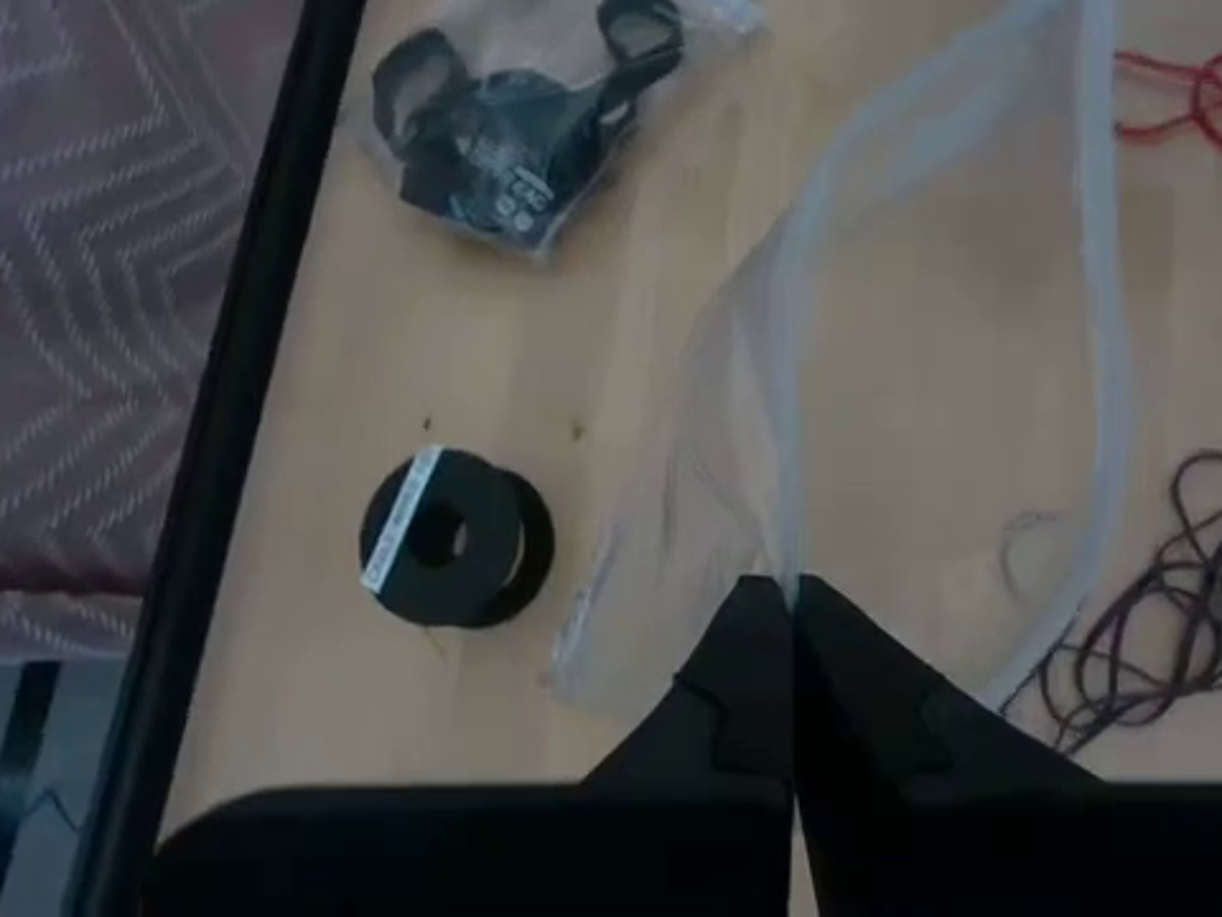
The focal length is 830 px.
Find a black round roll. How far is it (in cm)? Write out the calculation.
Pixel: (459, 538)
Opposite edges: (369, 504), (540, 583)
Apparent span = √((540 − 369)² + (583 − 504)²) = 188 px
True span ≈ 7.3 cm
Depth = focal length × true span / apparent span = 830 × 7.3 / 188 = 32.2 cm
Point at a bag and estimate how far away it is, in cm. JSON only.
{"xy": [882, 449], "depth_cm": 31.0}
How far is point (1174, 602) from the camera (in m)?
0.279
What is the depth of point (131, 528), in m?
0.932
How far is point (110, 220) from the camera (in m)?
0.933
